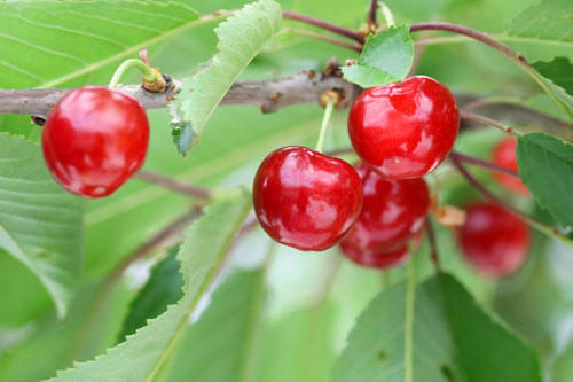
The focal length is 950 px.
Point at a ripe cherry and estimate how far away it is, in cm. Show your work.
Pixel: (95, 140)
Endpoints: (67, 188), (123, 93)
Size in the image = sqrt((123 - 67)**2 + (188 - 93)**2) = 110 px
True size ~ 2.0 cm
Distance = focal length * true size / size in the image = 950 * 2.0 / 110 = 17.3 cm
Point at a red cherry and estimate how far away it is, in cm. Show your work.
Pixel: (405, 126)
Endpoints: (352, 142), (457, 110)
Size in the image = sqrt((457 - 352)**2 + (142 - 110)**2) = 110 px
True size ~ 2.2 cm
Distance = focal length * true size / size in the image = 950 * 2.2 / 110 = 19.0 cm
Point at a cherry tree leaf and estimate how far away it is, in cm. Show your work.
Pixel: (432, 340)
Endpoints: (352, 333), (533, 351)
Size in the image = sqrt((533 - 352)**2 + (351 - 333)**2) = 182 px
True size ~ 4.8 cm
Distance = focal length * true size / size in the image = 950 * 4.8 / 182 = 25.1 cm
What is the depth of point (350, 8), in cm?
27.1
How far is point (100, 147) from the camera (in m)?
0.17
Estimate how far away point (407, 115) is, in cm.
18.8
